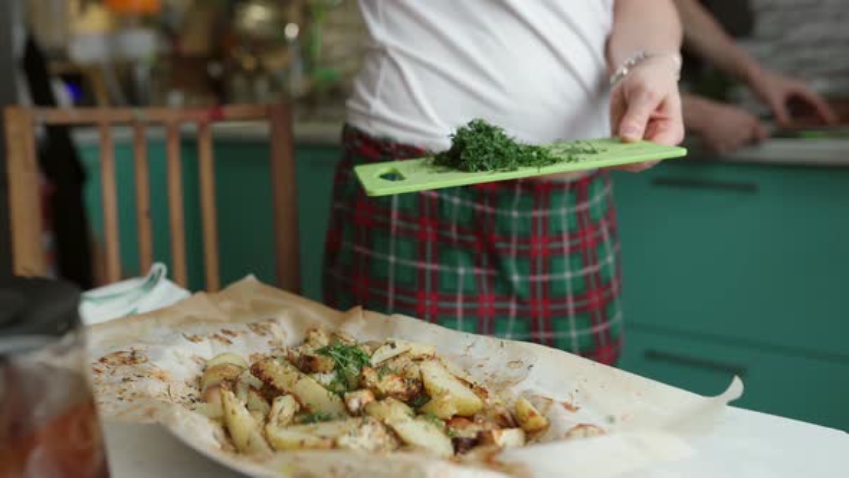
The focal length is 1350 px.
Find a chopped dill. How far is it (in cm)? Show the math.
Pixel: (504, 150)
Opposite edges: (438, 153), (599, 151)
Apparent span = sqrt((599 - 438)^2 + (153 - 151)^2) = 161 px
Actual span ≈ 14.1 cm
Distance = focal length * actual span / apparent span = 1350 * 14.1 / 161 = 118.2 cm
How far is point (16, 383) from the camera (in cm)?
83.8
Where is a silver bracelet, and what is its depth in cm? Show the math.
Pixel: (639, 61)
Opposite edges: (610, 77), (679, 58)
Apparent span = sqrt((679 - 610)^2 + (77 - 58)^2) = 72 px
Actual span ≈ 7.3 cm
Distance = focal length * actual span / apparent span = 1350 * 7.3 / 72 = 136.9 cm
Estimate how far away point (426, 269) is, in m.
1.465
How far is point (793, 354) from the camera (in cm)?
199.1
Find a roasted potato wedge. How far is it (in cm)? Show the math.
Pixel: (334, 435)
Opposite edges: (266, 435), (392, 436)
Apparent span = sqrt((392 - 266)^2 + (436 - 435)^2) = 126 px
Actual span ≈ 8.9 cm
Distance = focal length * actual span / apparent span = 1350 * 8.9 / 126 = 95.4 cm
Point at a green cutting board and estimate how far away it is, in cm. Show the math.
Pixel: (449, 179)
Opposite edges: (360, 182), (685, 150)
Apparent span = sqrt((685 - 360)^2 + (182 - 150)^2) = 327 px
Actual span ≈ 27.8 cm
Distance = focal length * actual span / apparent span = 1350 * 27.8 / 327 = 114.8 cm
